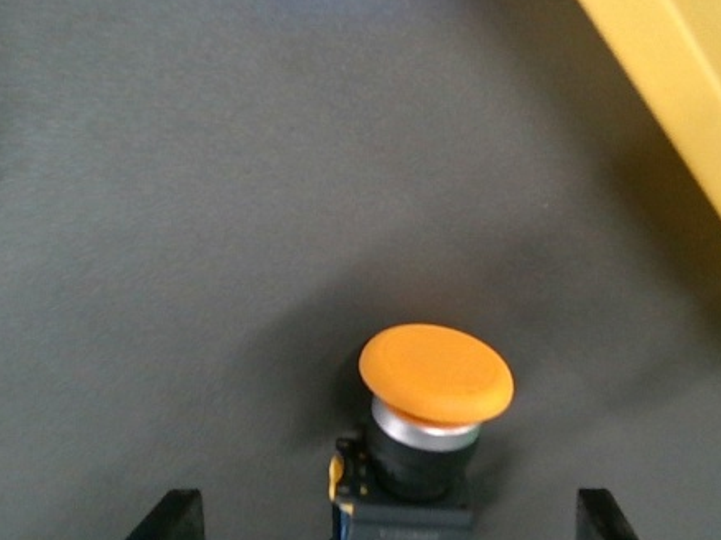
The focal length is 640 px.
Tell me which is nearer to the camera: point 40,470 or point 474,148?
point 474,148

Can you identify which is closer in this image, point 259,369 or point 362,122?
point 362,122

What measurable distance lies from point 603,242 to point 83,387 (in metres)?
0.145

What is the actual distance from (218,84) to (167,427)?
0.093 metres

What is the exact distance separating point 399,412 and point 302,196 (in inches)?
2.31

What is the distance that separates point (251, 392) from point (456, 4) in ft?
0.372

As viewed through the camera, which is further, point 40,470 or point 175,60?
point 40,470

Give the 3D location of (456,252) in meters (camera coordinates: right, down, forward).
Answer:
(0.026, -0.005, 0.168)

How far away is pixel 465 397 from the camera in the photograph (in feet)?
0.506

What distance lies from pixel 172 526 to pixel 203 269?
2.43 inches

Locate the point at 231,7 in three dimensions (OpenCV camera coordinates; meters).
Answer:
(-0.028, -0.058, 0.146)

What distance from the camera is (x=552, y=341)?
0.179 meters

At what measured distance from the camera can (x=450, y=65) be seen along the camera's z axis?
151 millimetres

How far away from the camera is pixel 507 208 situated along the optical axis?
6.47 inches

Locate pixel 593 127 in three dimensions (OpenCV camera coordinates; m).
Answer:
(0.059, -0.036, 0.158)

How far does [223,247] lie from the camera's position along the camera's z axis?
164 mm

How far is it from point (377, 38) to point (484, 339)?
0.085 meters

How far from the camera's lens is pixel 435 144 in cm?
15.8

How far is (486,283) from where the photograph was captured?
0.563ft

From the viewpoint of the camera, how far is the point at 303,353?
0.576 ft

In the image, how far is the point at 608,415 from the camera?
0.188 metres
